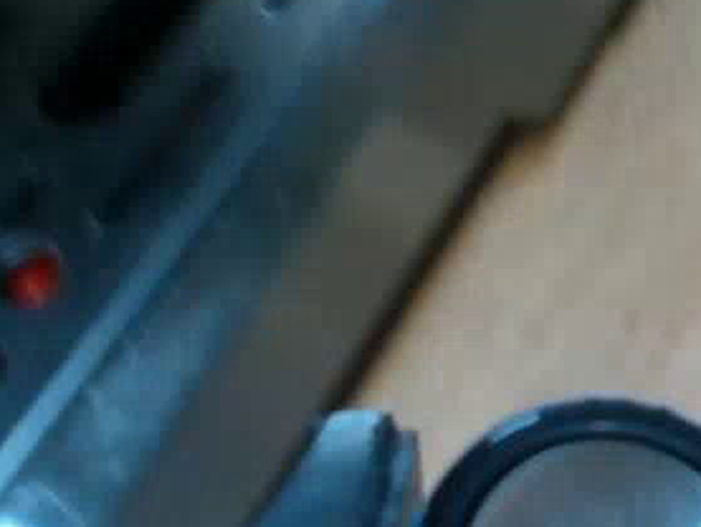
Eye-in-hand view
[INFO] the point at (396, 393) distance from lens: 288 millimeters
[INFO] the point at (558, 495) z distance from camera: 100 millimeters
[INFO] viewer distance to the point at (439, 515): 101 millimeters
